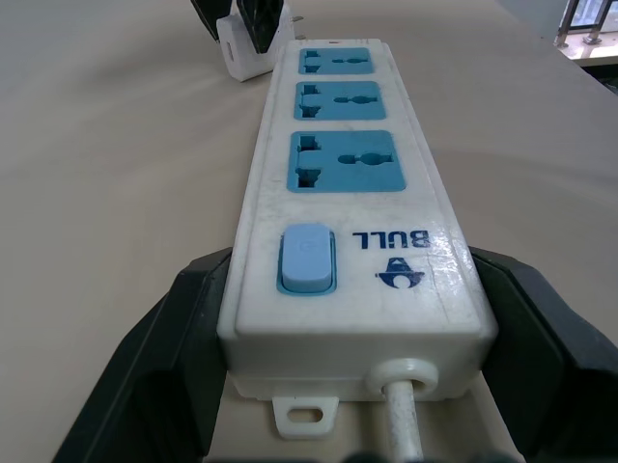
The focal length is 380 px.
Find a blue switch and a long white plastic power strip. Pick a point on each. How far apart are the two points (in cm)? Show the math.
Blue switch: at (307, 265), depth: about 8.0 cm
Long white plastic power strip: at (402, 315), depth: about 7.5 cm
Gap in the image plane: about 2.1 cm
Depth gap = 8.0 - 7.5 = 0.5 cm
Distance = sqrt(gap in the image plane^2 + depth gap^2) = sqrt(2.1^2 + 0.5^2) = 2.2 cm
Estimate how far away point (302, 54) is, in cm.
18.7
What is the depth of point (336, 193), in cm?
10.2
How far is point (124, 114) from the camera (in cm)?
22.1
